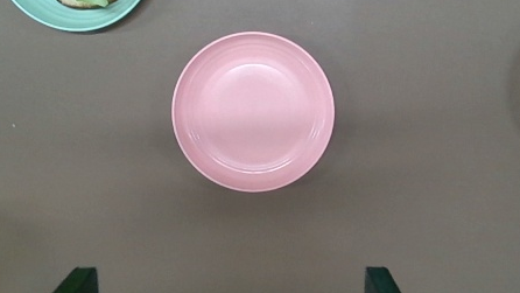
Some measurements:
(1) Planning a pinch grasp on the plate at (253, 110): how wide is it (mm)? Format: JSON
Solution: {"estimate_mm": 197}
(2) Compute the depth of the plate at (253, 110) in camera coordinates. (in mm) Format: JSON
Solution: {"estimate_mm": 574}
